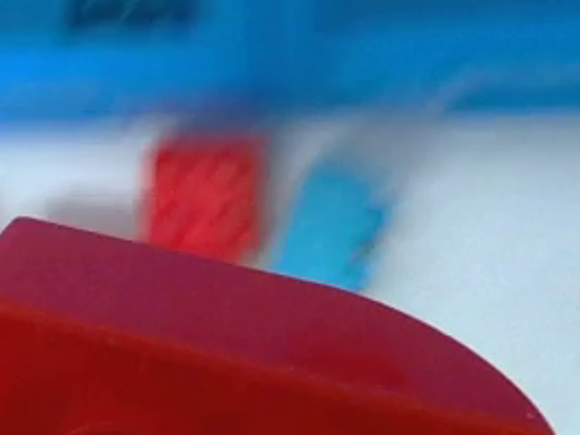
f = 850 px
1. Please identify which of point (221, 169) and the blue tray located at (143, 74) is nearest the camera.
That would be the blue tray located at (143, 74).
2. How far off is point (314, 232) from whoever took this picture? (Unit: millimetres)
About 218 millimetres.
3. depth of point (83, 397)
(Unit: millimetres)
60 millimetres or so.
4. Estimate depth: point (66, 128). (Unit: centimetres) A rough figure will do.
Its depth is about 26 centimetres.
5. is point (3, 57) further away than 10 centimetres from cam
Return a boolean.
True
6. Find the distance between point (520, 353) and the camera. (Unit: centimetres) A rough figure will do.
Looks like 24 centimetres.
